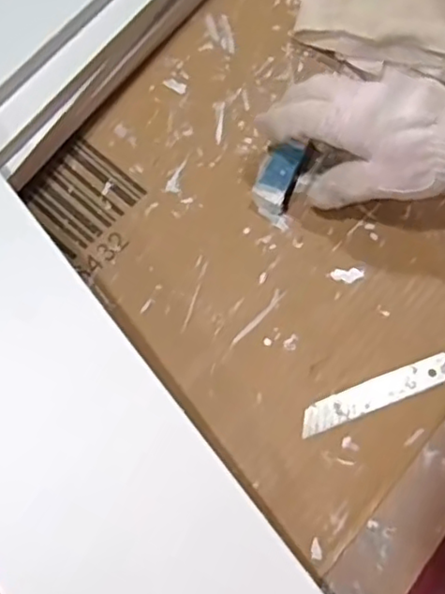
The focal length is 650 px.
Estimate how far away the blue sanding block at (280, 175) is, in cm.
44.7
